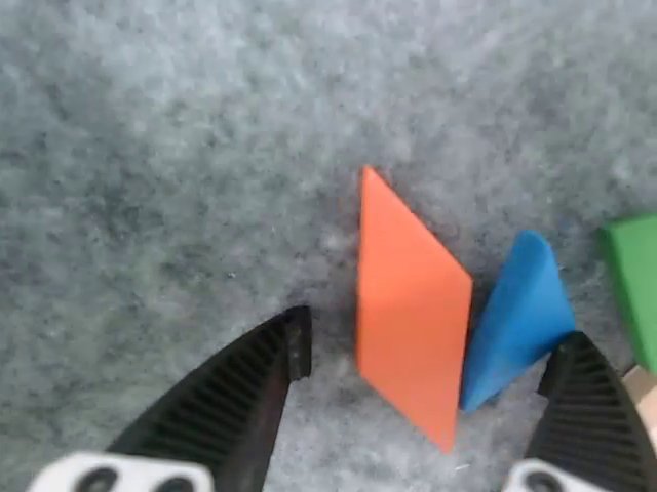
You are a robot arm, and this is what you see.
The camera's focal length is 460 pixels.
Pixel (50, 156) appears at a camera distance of 103 millimetres.
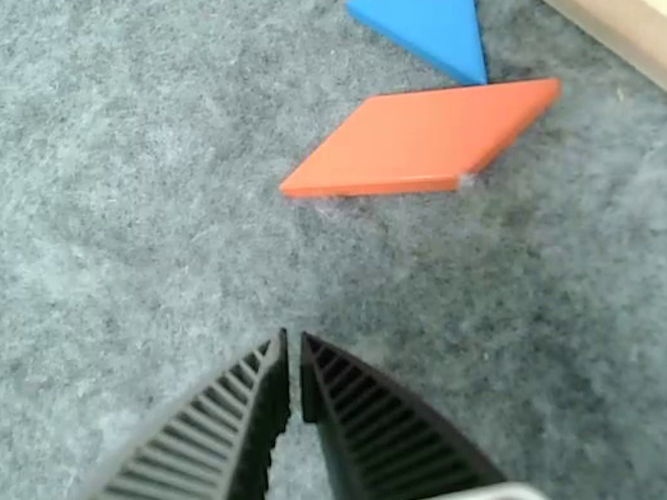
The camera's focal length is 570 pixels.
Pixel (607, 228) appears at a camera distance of 125 millimetres.
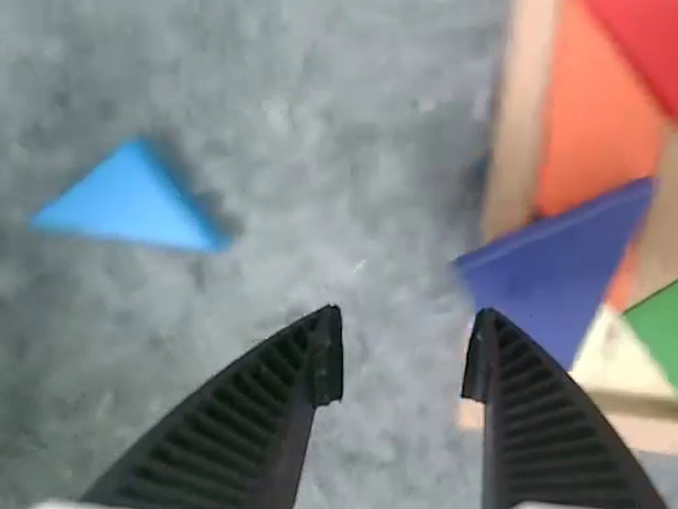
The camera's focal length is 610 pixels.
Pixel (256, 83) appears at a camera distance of 150 millimetres.
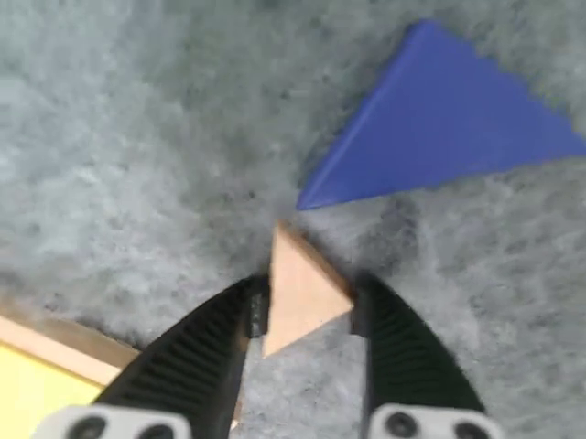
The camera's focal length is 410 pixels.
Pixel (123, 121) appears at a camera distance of 99 millimetres.
